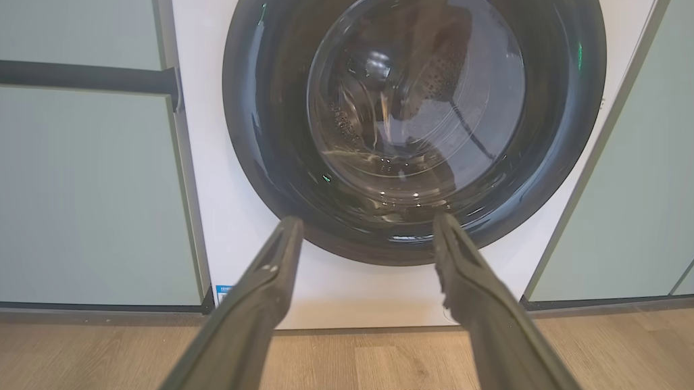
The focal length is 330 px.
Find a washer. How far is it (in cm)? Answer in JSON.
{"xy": [403, 75], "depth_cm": 44.3}
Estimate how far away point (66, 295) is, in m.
0.527
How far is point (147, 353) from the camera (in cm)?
57.2
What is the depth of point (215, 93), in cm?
39.3
